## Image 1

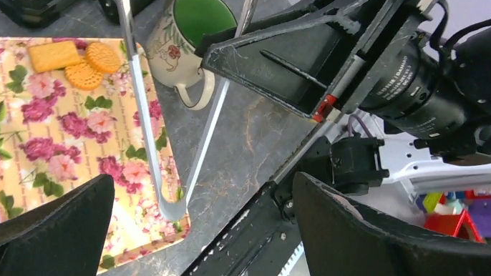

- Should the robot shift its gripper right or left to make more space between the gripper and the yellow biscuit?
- Right.
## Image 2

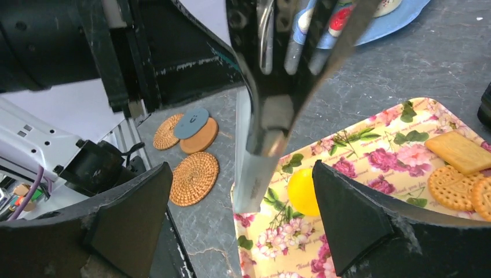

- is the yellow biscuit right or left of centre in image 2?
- Right.
